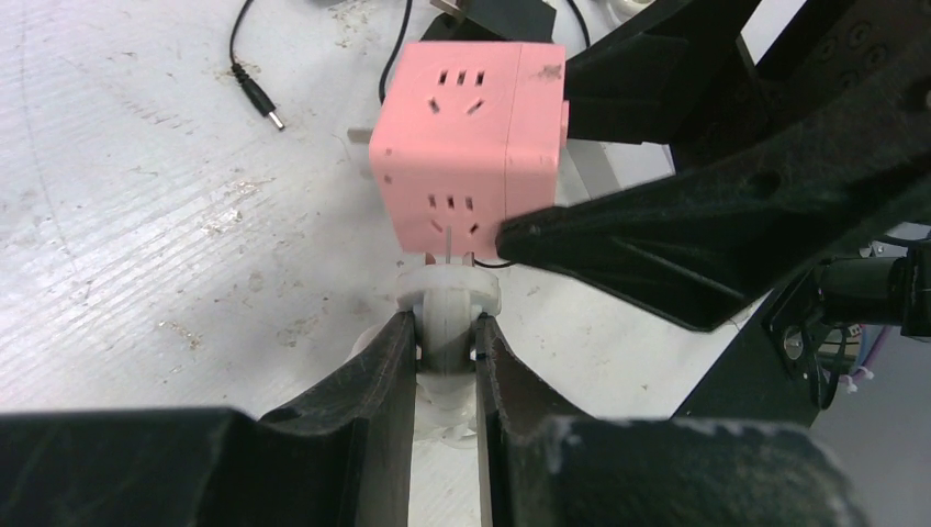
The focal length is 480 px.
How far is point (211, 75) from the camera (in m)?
0.227
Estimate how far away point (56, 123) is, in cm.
20.0
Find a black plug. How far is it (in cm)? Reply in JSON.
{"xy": [250, 87], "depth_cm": 22.9}
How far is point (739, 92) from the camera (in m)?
0.172
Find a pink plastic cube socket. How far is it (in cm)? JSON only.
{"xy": [473, 121], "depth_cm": 14.6}
